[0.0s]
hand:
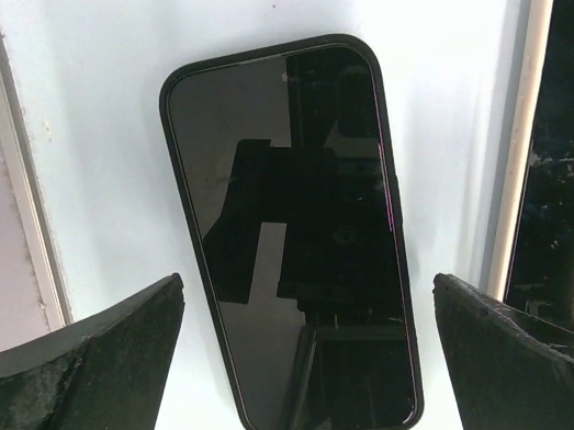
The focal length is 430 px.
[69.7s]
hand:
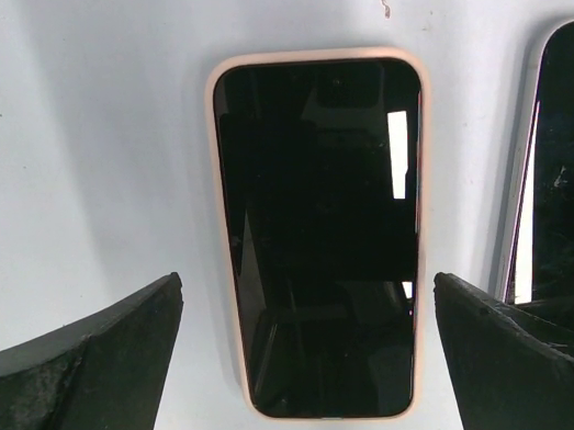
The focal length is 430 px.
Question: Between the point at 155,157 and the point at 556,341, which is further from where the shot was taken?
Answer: The point at 155,157

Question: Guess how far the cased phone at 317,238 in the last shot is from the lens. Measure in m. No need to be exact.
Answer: 0.16 meters

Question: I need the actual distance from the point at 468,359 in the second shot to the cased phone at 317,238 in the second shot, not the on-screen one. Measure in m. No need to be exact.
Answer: 0.07 meters

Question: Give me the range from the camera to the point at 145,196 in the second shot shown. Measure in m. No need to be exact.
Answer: 0.17 meters

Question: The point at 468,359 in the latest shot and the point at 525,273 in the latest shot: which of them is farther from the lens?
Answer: The point at 525,273 in the latest shot

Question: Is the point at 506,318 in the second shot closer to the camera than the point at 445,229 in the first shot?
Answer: Yes

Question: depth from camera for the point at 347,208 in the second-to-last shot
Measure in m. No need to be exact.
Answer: 0.15 meters

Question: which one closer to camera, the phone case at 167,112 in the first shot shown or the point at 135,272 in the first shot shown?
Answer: The phone case at 167,112 in the first shot shown

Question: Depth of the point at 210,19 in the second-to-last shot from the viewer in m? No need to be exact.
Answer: 0.15 meters

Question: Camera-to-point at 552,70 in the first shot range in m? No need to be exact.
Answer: 0.13 meters

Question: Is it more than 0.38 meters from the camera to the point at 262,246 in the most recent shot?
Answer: No

